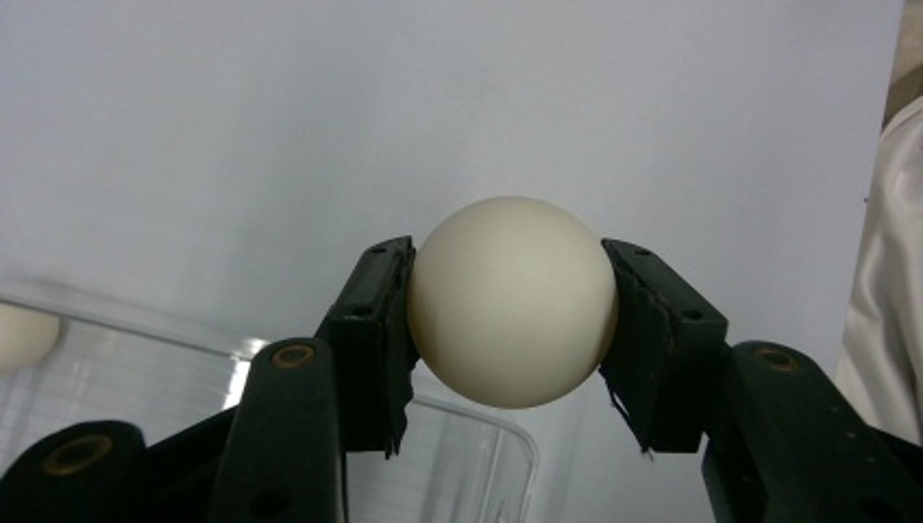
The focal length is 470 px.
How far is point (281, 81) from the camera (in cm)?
24.5
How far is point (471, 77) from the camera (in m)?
0.248
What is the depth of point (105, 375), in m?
0.228
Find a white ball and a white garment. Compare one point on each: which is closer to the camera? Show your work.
White ball: pixel (29, 327), depth ≈ 20.3 cm
White garment: pixel (880, 373), depth ≈ 28.6 cm
Compare the depths: 20.3 < 28.6
Closer: white ball
